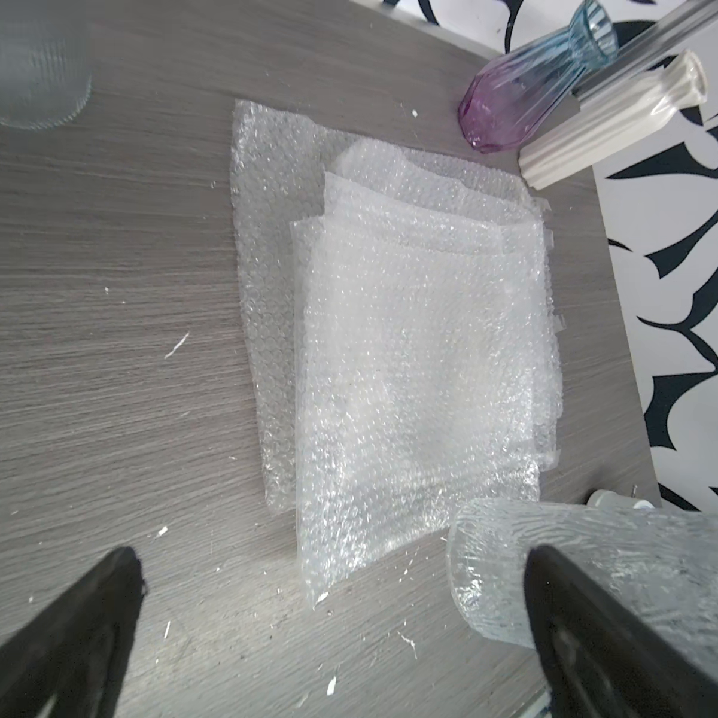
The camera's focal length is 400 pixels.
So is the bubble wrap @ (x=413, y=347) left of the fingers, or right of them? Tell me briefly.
Right, I think.
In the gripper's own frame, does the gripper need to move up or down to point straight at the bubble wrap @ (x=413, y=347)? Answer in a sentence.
You'd move down.
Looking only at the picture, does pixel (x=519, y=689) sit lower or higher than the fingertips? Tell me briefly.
Pixel (x=519, y=689) is lower in the picture.
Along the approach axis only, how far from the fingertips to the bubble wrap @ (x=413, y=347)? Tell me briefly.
28.3 cm ahead.
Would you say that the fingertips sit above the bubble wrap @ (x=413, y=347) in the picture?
No.
